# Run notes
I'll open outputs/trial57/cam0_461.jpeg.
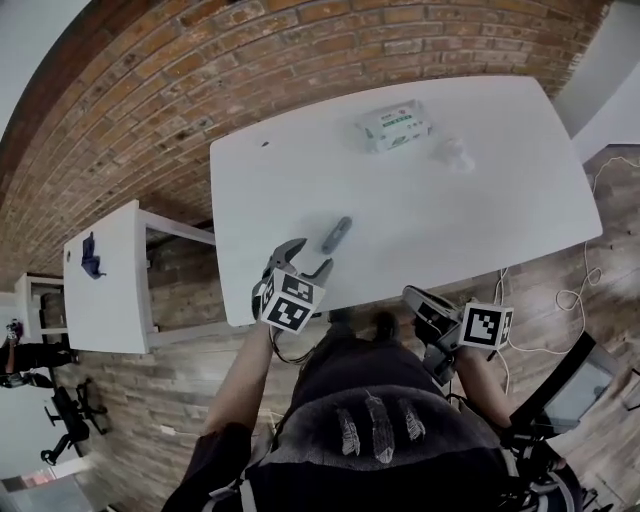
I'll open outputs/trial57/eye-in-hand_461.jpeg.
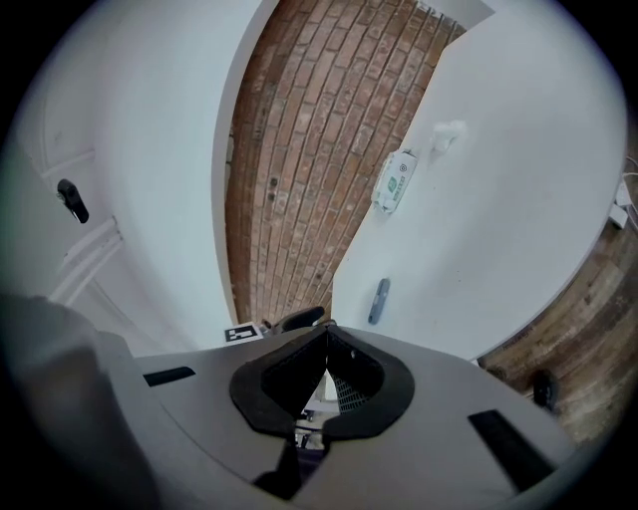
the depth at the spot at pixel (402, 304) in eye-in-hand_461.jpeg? approx. 25.3 cm
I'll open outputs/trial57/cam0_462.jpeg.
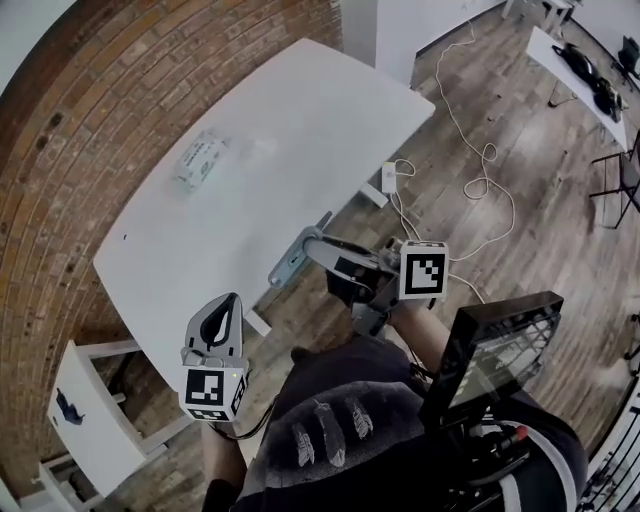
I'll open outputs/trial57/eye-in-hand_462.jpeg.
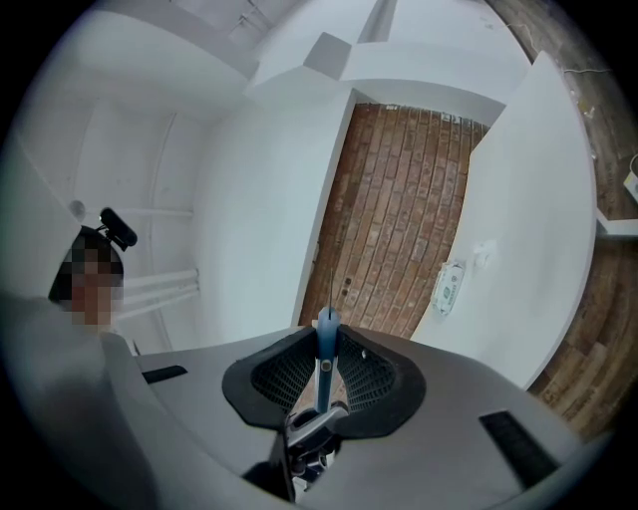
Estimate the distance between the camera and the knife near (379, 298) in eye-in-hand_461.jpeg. approx. 31.1 cm
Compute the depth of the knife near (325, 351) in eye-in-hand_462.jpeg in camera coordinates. approx. 9.9 cm
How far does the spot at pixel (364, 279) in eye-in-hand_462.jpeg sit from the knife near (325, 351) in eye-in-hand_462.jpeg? approx. 71.5 cm
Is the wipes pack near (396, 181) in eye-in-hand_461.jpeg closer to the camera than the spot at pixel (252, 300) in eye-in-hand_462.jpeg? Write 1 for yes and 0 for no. 1
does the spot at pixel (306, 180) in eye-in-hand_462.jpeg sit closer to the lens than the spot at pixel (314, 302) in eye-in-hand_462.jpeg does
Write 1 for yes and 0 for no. 1
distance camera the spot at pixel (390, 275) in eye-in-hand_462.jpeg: approx. 72.1 cm
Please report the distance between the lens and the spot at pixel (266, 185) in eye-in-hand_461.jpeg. approx. 61.6 cm
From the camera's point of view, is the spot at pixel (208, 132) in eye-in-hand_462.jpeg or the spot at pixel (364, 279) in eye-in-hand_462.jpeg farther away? the spot at pixel (208, 132) in eye-in-hand_462.jpeg
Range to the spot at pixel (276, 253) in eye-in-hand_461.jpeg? approx. 83.5 cm
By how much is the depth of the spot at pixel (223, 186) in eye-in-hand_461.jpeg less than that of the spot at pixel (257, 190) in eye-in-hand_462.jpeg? 30.8 cm
